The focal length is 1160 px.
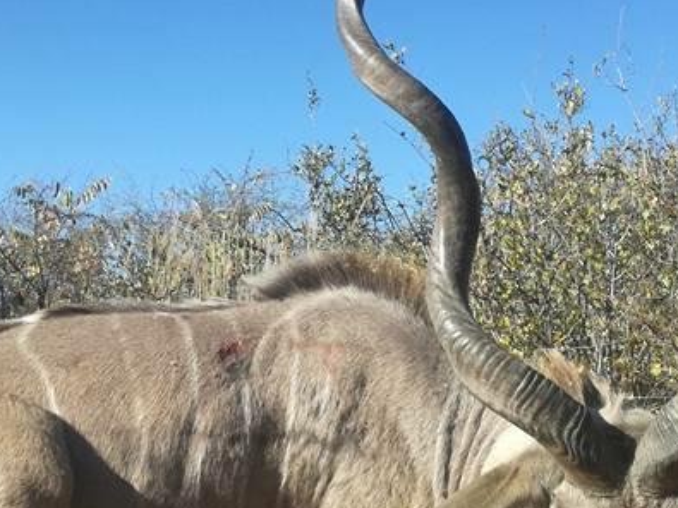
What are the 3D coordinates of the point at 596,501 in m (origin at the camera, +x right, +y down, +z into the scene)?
(0.62, 0.60, 2.85)

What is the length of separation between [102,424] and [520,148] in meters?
3.13

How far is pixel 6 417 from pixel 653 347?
9.63ft

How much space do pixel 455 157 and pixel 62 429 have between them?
1410mm

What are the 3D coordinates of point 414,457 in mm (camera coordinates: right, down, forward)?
(237, 648, 3724)

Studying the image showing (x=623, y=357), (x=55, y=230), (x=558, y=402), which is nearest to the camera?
(x=558, y=402)

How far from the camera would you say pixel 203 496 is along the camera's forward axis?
11.8ft

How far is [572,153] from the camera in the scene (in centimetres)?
565

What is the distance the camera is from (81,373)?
3.62 metres

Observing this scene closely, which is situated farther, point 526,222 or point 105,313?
point 526,222

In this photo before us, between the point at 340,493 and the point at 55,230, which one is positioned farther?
the point at 55,230

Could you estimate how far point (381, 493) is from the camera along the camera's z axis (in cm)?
371

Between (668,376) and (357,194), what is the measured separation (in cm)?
222

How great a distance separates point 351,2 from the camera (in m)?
3.60

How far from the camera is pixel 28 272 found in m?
6.13

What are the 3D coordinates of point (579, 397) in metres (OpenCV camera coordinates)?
(0.71, 0.42, 3.50)

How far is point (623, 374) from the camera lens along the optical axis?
16.9 feet

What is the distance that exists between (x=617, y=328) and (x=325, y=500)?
2.02m

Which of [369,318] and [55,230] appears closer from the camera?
[369,318]

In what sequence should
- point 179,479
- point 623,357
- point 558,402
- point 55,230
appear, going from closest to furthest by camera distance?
point 558,402, point 179,479, point 623,357, point 55,230

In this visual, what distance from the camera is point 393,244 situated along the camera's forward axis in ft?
21.1

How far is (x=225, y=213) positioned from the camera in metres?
7.22

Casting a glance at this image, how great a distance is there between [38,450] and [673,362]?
2839 millimetres
